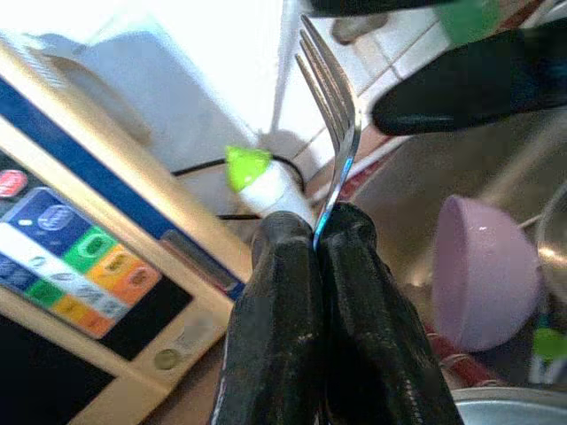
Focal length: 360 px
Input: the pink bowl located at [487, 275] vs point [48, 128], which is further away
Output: pink bowl located at [487, 275]
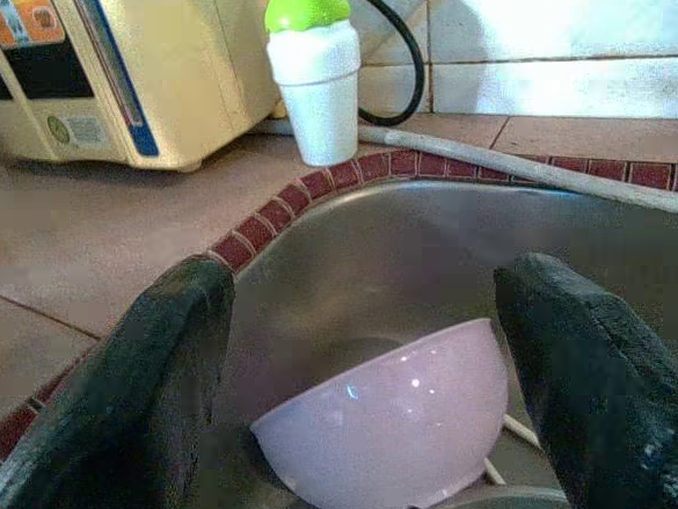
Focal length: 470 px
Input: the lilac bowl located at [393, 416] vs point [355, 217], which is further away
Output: point [355, 217]
